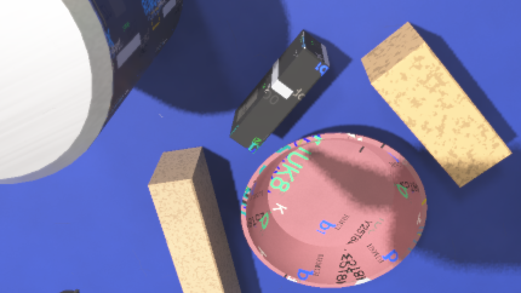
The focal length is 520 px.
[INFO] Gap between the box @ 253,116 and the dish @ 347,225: 0.9 centimetres
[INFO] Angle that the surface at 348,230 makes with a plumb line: 90°
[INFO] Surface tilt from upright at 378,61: 0°
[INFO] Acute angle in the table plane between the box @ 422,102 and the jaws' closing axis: 48°
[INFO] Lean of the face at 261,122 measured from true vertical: 90°
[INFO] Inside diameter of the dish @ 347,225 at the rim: 8.7 centimetres
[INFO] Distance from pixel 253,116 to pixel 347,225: 9.4 centimetres
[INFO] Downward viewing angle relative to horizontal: 62°
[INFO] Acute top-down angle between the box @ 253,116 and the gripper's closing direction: 53°
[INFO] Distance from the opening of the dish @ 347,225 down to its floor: 1.8 centimetres
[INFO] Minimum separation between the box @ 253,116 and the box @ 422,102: 1.8 centimetres
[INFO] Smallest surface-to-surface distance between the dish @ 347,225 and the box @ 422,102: 1.2 centimetres
